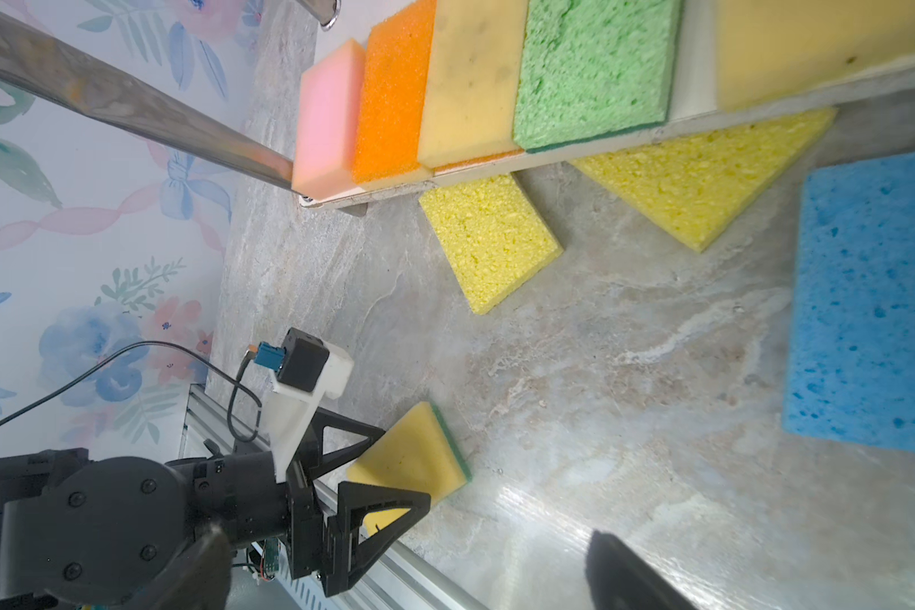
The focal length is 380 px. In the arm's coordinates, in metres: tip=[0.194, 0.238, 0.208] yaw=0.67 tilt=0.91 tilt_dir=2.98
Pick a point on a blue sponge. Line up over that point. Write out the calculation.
Blue sponge: at (858, 265)
Where the gripper would land: (617, 465)
Offset right in the picture ≈ 0.110 m
Offset up in the picture ≈ 0.095 m
Picture right, in the arm's axes = (cos(yaw), sin(yaw)) = (cos(0.67), sin(0.67)) = (0.784, 0.621)
Picture up, in the arm's axes = (-sin(yaw), cos(yaw)) = (-0.621, 0.784)
Move = offset right · picture right + offset up · picture up = 0.110 · (0.784, 0.621) + 0.095 · (-0.621, 0.784) = (0.027, 0.143) m
Target = tip + move = (0.194, 0.238) + (0.027, 0.143) = (0.221, 0.381) m
Length of the move = √(0.027² + 0.143²) = 0.146 m
Lined up before the move (within 0.02 m)? 0.146 ≥ 0.02, so no
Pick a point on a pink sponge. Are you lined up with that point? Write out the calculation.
Pink sponge: at (321, 161)
Where the gripper would land: (617, 465)
Offset right in the picture ≈ -0.184 m
Offset up in the picture ≈ 0.219 m
Picture right, in the arm's axes = (cos(yaw), sin(yaw)) = (cos(0.67), sin(0.67)) = (0.784, 0.621)
Picture up, in the arm's axes = (-sin(yaw), cos(yaw)) = (-0.621, 0.784)
Move = offset right · picture right + offset up · picture up = -0.184 · (0.784, 0.621) + 0.219 · (-0.621, 0.784) = (-0.280, 0.057) m
Target = tip + move = (0.194, 0.238) + (-0.280, 0.057) = (-0.086, 0.295) m
Length of the move = √((-0.280)² + 0.057²) = 0.286 m
Lined up (within 0.02 m)? 0.286 ≥ 0.02, so no
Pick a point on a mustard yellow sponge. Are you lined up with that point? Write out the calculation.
Mustard yellow sponge: at (499, 244)
Where the gripper would land: (617, 465)
Offset right in the picture ≈ -0.068 m
Offset up in the picture ≈ 0.148 m
Picture right, in the arm's axes = (cos(yaw), sin(yaw)) = (cos(0.67), sin(0.67)) = (0.784, 0.621)
Picture up, in the arm's axes = (-sin(yaw), cos(yaw)) = (-0.621, 0.784)
Move = offset right · picture right + offset up · picture up = -0.068 · (0.784, 0.621) + 0.148 · (-0.621, 0.784) = (-0.145, 0.074) m
Target = tip + move = (0.194, 0.238) + (-0.145, 0.074) = (0.049, 0.312) m
Length of the move = √((-0.145)² + 0.074²) = 0.163 m
Lined up (within 0.02 m)? 0.163 ≥ 0.02, so no
